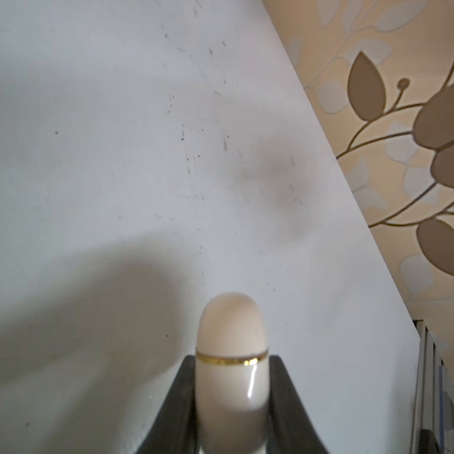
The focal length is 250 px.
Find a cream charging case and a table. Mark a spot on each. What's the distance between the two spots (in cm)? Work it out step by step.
Cream charging case: at (230, 338), depth: about 7.1 cm
Table: at (67, 157), depth: about 12.2 cm
Offset in the image plane: about 9.9 cm
Depth offset = 12.2 - 7.1 = 5.1 cm
Distance = sqrt(offset in the image plane^2 + depth offset^2) = sqrt(9.9^2 + 5.1^2) = 11.1 cm
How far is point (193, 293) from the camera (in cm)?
14.5
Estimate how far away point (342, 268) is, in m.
0.298
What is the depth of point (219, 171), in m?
0.198
